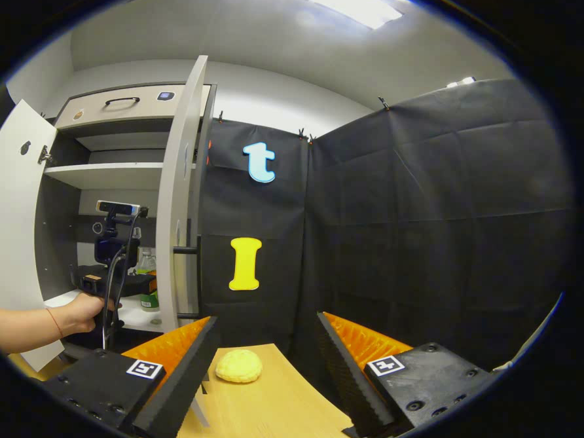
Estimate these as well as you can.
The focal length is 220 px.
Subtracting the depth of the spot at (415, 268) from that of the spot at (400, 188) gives 0.105 m.
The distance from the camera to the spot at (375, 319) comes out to 0.779 m.
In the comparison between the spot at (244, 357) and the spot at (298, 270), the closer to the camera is the spot at (244, 357).
